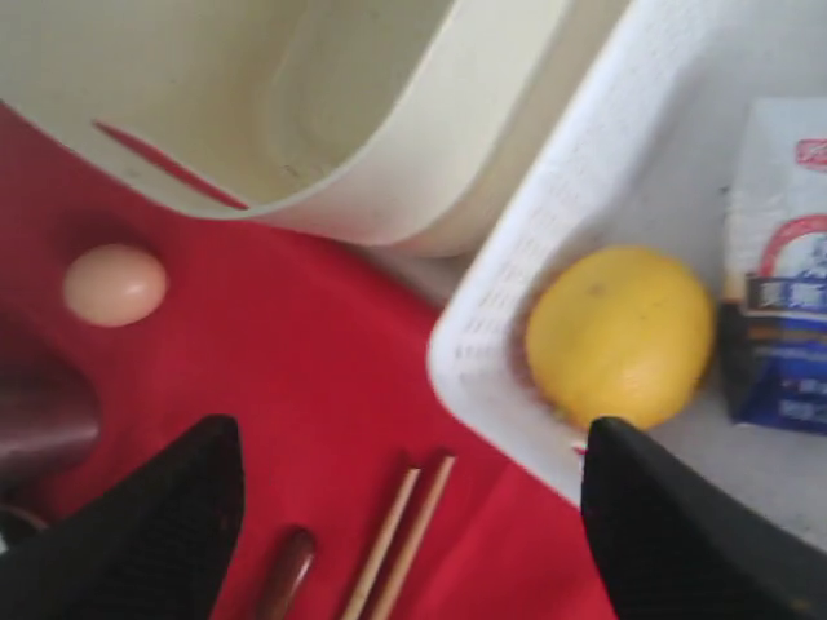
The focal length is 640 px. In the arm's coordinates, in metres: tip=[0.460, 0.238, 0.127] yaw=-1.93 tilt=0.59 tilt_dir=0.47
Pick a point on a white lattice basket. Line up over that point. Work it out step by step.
White lattice basket: at (636, 164)
Spot straight below the gripper: (542, 398)
Gap right in the image: about 0.023 m
Gap up in the image: about 0.084 m
Image right, in the arm's axes = (cos(yaw), sin(yaw)) = (cos(-1.93), sin(-1.93)) = (-0.352, -0.936)
Image up, in the arm's axes = (-sin(yaw), cos(yaw)) = (0.936, -0.352)
Move = gap right * image right + gap up * image up = 0.023 * (-0.352, -0.936) + 0.084 * (0.936, -0.352) = (0.071, -0.051) m
Target = tip + move = (0.460, 0.238) + (0.071, -0.051) = (0.531, 0.187) m
Length of the move = sqrt(0.071^2 + (-0.051)^2) = 0.087 m
Lined up before moving (within 0.02 m)? 0.087 >= 0.02, so no
